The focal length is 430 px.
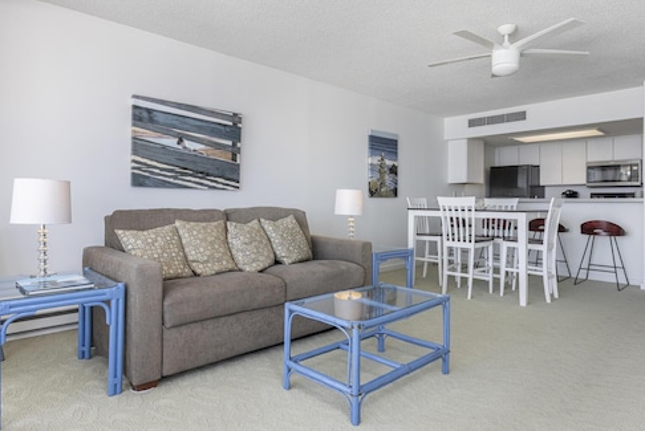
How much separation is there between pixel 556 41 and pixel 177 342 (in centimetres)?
387

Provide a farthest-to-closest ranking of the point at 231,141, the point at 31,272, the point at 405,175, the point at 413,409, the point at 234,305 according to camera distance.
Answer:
the point at 405,175, the point at 231,141, the point at 31,272, the point at 234,305, the point at 413,409

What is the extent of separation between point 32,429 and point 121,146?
7.39 ft

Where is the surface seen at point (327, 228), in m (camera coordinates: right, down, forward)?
(0.06, 0.16, 5.17)

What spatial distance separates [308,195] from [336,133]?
907 millimetres

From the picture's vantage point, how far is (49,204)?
2.20 metres

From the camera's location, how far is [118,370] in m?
2.16

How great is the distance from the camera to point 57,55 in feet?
10.5

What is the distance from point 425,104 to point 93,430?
216 inches

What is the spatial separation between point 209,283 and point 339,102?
3.42 m

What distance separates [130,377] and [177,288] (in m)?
0.49

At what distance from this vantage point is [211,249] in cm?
299

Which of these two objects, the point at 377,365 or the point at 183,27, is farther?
the point at 183,27

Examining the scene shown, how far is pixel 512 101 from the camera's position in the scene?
593cm

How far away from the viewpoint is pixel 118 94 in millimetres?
3494

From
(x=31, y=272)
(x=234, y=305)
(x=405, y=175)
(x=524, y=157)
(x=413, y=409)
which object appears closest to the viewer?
(x=413, y=409)

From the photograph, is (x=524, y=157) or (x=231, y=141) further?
(x=524, y=157)

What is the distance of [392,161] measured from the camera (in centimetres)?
606

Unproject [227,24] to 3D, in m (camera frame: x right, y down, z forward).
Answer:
(-0.76, -1.54, 3.50)

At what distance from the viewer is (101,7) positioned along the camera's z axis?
3224 millimetres

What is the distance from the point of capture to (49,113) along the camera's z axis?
3178 mm

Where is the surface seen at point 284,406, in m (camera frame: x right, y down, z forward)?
(-0.18, 0.90, 2.04)
